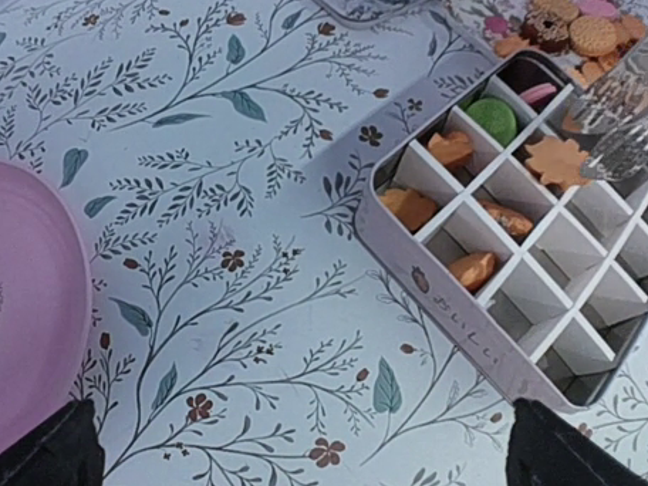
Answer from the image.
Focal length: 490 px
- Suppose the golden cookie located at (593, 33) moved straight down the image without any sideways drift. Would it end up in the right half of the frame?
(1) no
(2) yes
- 2
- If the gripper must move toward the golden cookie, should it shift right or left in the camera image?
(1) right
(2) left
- 1
